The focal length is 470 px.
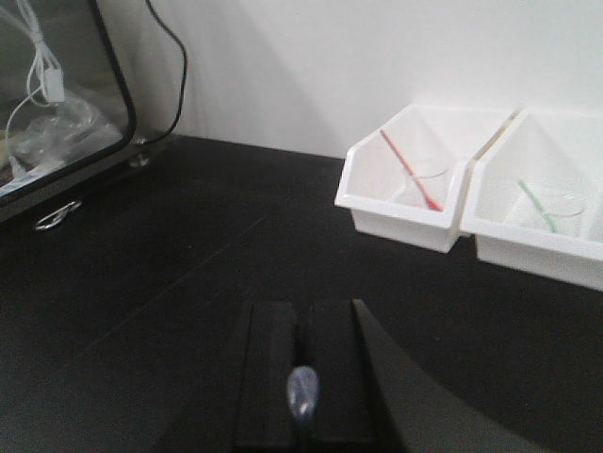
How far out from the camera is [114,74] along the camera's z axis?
87.3 cm

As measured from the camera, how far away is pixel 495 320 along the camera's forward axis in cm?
45.4

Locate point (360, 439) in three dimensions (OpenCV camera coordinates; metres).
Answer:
(0.009, 0.036, 0.075)

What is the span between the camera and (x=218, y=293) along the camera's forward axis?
559 millimetres

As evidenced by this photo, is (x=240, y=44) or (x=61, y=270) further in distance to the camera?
(x=240, y=44)

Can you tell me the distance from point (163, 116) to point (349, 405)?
1110 mm

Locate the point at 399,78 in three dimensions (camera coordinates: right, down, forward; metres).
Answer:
(0.149, -0.202, 0.702)

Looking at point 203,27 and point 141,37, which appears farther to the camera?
point 141,37

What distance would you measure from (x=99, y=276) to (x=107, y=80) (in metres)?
0.420

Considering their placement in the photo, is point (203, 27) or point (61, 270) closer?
point (61, 270)

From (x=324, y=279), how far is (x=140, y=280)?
0.806ft

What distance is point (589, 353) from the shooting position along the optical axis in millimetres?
405

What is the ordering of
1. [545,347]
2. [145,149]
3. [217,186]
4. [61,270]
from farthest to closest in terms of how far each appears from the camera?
[145,149], [217,186], [61,270], [545,347]

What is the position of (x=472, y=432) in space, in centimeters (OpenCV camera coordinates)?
(2.4, 3.1, 6.6)

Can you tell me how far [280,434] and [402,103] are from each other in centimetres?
69.8

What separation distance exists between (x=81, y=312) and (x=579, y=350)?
53.6 centimetres

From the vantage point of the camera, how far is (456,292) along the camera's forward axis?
0.496 meters

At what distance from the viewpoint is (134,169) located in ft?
3.151

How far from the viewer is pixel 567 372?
1.289 ft

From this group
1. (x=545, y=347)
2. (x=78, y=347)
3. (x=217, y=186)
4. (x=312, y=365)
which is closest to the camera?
(x=312, y=365)

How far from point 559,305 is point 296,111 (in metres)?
0.553

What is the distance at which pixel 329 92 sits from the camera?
79.2 centimetres

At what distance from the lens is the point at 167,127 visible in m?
1.113
